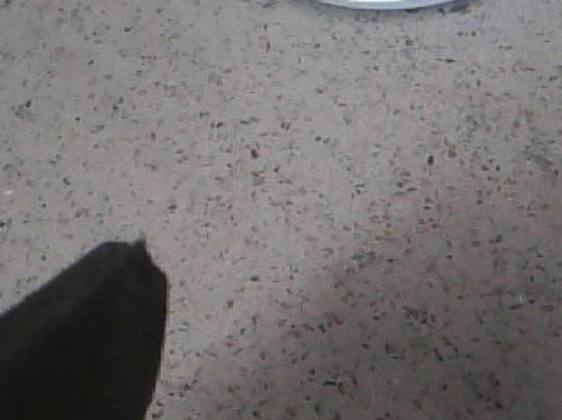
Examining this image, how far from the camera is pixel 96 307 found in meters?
0.10

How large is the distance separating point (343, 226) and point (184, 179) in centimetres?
6.0

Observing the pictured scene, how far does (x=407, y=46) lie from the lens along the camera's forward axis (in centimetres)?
30.6

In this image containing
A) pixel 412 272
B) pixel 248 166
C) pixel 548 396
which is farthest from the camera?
pixel 248 166

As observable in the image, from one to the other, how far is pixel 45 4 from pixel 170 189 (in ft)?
0.32

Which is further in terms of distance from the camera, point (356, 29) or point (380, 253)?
point (356, 29)

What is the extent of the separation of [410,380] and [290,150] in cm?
8.8

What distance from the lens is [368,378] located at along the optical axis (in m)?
0.27

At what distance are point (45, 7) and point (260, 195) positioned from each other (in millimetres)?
122

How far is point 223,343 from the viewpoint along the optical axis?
0.945ft

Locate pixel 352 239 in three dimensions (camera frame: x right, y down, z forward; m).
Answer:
(0.024, 0.010, 0.289)

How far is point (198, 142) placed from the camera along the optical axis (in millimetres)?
313

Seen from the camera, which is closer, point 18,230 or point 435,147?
point 435,147

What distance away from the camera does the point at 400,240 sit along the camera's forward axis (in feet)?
0.93

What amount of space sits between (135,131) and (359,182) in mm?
85

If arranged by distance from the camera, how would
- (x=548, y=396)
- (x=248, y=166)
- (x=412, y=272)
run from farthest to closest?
(x=248, y=166) → (x=412, y=272) → (x=548, y=396)

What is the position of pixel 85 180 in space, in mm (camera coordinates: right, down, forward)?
(-68, -11, 318)

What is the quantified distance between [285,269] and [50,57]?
0.418 feet

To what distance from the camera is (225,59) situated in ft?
1.05

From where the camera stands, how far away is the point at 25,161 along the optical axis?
0.33m

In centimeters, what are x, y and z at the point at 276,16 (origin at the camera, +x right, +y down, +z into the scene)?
(-0.2, -7.3, 32.3)

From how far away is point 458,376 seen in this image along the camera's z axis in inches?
10.52
